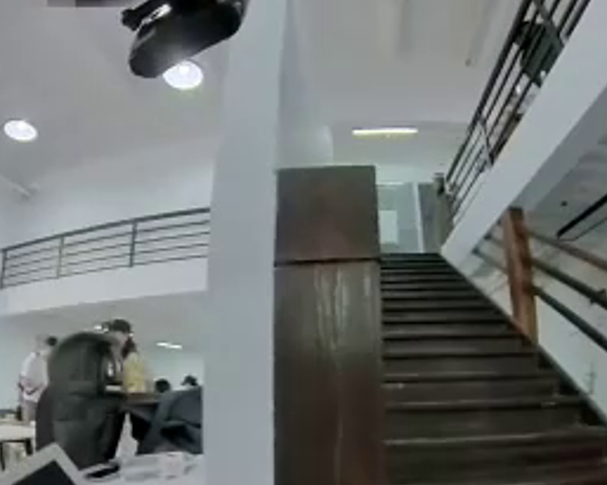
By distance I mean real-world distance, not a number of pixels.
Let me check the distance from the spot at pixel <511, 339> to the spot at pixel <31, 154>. 21.7 feet
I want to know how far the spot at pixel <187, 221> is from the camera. 15.5 feet
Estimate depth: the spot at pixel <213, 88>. 15.9 feet
